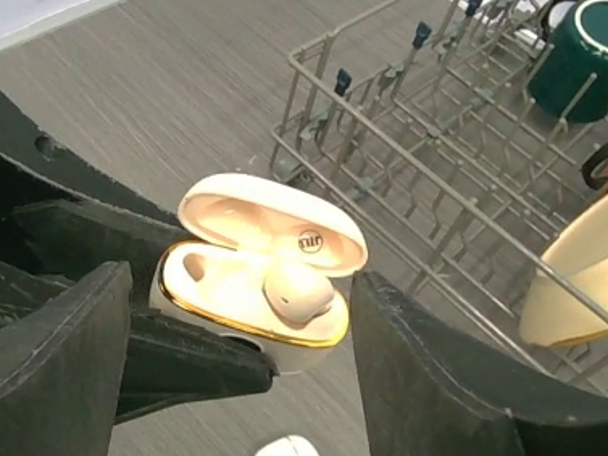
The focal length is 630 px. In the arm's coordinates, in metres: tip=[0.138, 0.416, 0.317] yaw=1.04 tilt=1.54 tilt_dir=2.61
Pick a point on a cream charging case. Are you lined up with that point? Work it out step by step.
Cream charging case: pixel (249, 219)
Spot straight below the gripper: (232, 316)
Offset right in the image ~ 0.002 m
Offset up in the image ~ 0.026 m
Image right, in the arm's axes = (cos(yaw), sin(yaw)) = (cos(1.04), sin(1.04)) = (0.506, 0.862)
Image up, in the arm's axes = (-sin(yaw), cos(yaw)) = (-0.862, 0.506)
Move = offset right * image right + offset up * image up = 0.002 * (0.506, 0.862) + 0.026 * (-0.862, 0.506) = (-0.021, 0.015) m
Target = tip + move = (0.138, 0.416) + (-0.021, 0.015) = (0.117, 0.431) m
Length of the move = sqrt((-0.021)**2 + 0.015**2) = 0.026 m
Lined up (within 0.02 m)? 0.026 >= 0.02, so no
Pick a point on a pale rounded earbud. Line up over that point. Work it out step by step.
Pale rounded earbud: pixel (302, 294)
Spot straight below the gripper: (232, 316)
Offset right in the image ~ 0.017 m
Offset up in the image ~ 0.005 m
Image right, in the arm's axes = (cos(yaw), sin(yaw)) = (cos(1.04), sin(1.04)) = (0.506, 0.862)
Image up, in the arm's axes = (-sin(yaw), cos(yaw)) = (-0.862, 0.506)
Move = offset right * image right + offset up * image up = 0.017 * (0.506, 0.862) + 0.005 * (-0.862, 0.506) = (0.004, 0.017) m
Target = tip + move = (0.138, 0.416) + (0.004, 0.017) = (0.142, 0.433) m
Length of the move = sqrt(0.004**2 + 0.017**2) = 0.017 m
Already lined up (within 0.02 m)? 0.017 < 0.02, so yes
